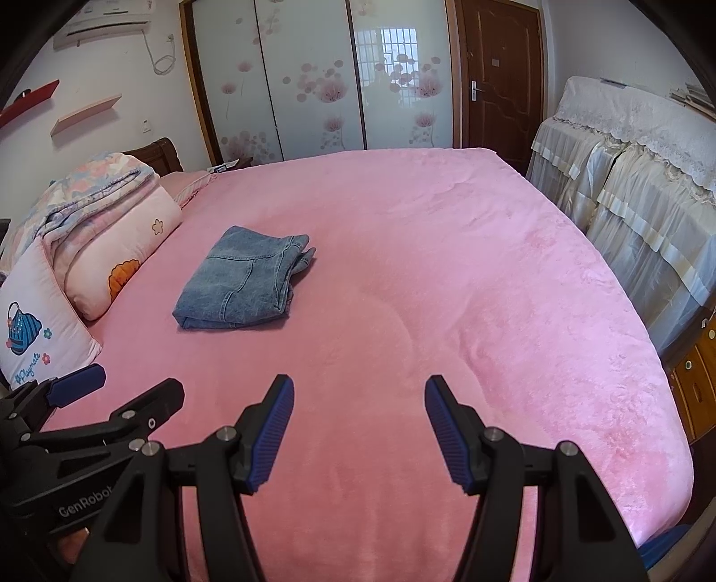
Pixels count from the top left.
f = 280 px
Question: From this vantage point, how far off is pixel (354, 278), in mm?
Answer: 552 mm

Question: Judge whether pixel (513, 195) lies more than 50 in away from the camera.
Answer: no

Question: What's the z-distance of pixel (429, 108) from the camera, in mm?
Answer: 1634 mm

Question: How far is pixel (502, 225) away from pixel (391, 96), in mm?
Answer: 1674 mm

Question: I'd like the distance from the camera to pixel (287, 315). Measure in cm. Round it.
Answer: 50 cm

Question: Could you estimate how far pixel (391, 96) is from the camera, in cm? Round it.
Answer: 161 cm

